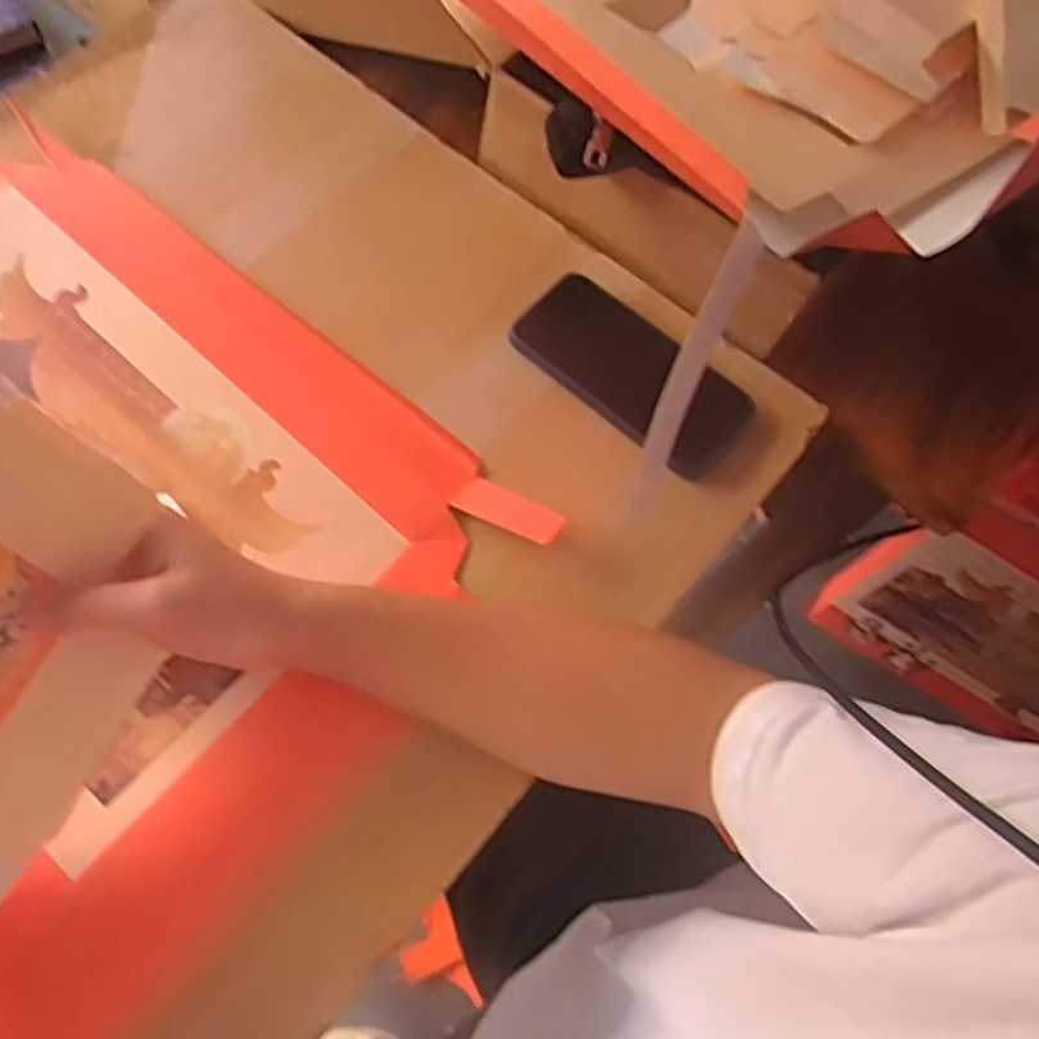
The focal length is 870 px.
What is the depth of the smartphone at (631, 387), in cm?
56.6
